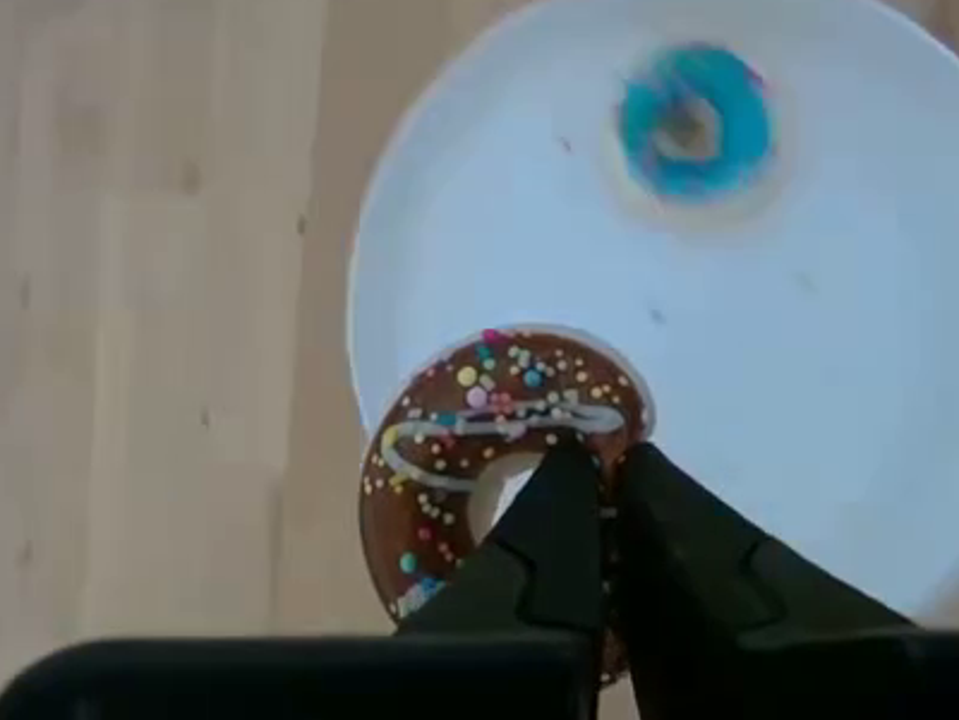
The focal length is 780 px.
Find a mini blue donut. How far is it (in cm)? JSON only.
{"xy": [696, 126], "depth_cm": 21.8}
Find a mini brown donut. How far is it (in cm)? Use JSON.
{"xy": [526, 387], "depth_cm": 10.7}
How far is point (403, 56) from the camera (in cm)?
25.2
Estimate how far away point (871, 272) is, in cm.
21.0
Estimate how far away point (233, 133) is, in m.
0.28
